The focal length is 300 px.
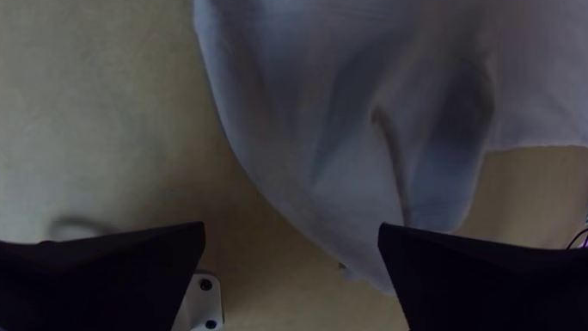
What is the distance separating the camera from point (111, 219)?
0.137 m

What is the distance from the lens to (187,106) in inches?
5.05

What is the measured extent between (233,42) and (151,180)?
0.254 ft

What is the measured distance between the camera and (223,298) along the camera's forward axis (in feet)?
0.558

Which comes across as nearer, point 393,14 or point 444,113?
point 393,14

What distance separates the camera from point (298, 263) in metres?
0.173

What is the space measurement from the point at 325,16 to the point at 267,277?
0.485 feet

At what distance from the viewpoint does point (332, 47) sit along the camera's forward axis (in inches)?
5.22

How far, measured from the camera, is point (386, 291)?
0.200 metres

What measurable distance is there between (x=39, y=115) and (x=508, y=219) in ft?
1.163

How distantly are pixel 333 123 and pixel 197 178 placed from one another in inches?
2.86

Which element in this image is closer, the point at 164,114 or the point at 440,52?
the point at 164,114

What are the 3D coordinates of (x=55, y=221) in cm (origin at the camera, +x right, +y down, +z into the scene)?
(-13.7, 3.4, 12.9)

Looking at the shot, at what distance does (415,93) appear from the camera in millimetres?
152

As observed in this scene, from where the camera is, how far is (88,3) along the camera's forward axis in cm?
9.8

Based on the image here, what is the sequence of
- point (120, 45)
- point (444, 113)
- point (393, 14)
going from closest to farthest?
point (120, 45), point (393, 14), point (444, 113)

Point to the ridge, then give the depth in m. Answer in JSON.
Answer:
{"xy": [388, 145], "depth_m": 0.158}

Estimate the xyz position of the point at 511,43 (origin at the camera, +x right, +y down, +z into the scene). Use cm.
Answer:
(15.6, -8.6, 15.8)
